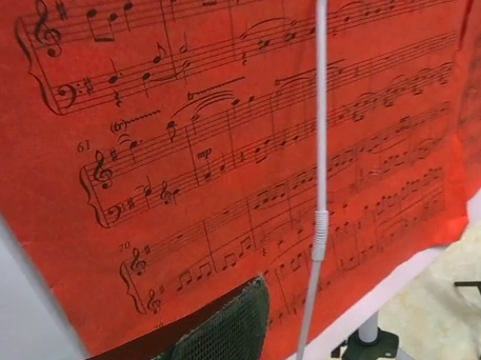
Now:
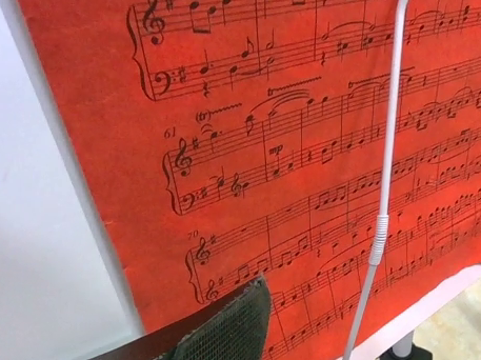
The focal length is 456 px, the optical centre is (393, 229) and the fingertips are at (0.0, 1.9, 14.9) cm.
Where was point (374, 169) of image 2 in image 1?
[313, 164]
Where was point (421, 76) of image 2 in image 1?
[352, 67]
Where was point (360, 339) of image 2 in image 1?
[314, 333]
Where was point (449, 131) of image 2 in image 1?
[388, 119]
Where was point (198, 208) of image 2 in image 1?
[126, 220]
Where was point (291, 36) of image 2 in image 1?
[205, 37]
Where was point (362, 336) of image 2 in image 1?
[316, 330]
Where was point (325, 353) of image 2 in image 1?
[281, 349]
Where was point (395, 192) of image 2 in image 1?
[337, 184]
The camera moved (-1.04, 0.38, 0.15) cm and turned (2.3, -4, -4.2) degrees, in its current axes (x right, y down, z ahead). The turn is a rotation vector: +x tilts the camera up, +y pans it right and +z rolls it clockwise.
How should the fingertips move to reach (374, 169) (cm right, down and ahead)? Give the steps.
Match in image 1: (313, 164)
Lens distortion: small
With the camera's turn undone = (313, 164) rotated by (-2.3, 4, 4.2) degrees = (350, 179)
Parallax in x = 350 − 374 = -24 px
Pixels from centre = 350 − 393 = -43 px
Depth = (focal length × move right − pixels from centre × move ahead) / parallax = (456 × (-1.04) − (-43) × 0.15) / (-24) = (-474.24 − (-6.45)) / (-24) = -467.79 / (-24) = 19.5 cm
Right of the camera = (x − centre x) × depth / focal length = (374 − 393) × 19.5 / 456 = -0.8 cm
Down from the camera = (y − centre y) × depth / focal length = (169 − 229) × 19.5 / 456 = -2.6 cm
Offset = (right, down, depth) − fingertips = (-0.8, -2.6, 19.5) − (0.0, 1.9, 14.9) = (-0.8, -4.5, 4.6) cm
Would closing now pinch that exact spot? no
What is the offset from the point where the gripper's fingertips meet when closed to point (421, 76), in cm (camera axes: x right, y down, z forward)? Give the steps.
Match in image 1: (352, 67)
Lens distortion: small
With the camera's turn undone = (352, 67) rotated by (-2.3, 4, 4.2) degrees = (395, 86)
Parallax in x = 395 − 421 = -26 px
Pixels from centre = 395 − 393 = 2 px
Depth = (focal length × move right − pixels from centre × move ahead) / parallax = (456 × (-1.04) − 2 × 0.15) / (-26) = (-474.24 − 0.3) / (-26) = -474.54 / (-26) = 18.3 cm
Right of the camera = (x − centre x) × depth / focal length = (421 − 393) × 18.3 / 456 = 1.1 cm
Down from the camera = (y − centre y) × depth / focal length = (76 − 229) × 18.3 / 456 = -6.1 cm
Offset = (right, down, depth) − fingertips = (1.1, -6.1, 18.3) − (0.0, 1.9, 14.9) = (1.1, -8.0, 3.4) cm
Would closing now pinch that exact spot? no
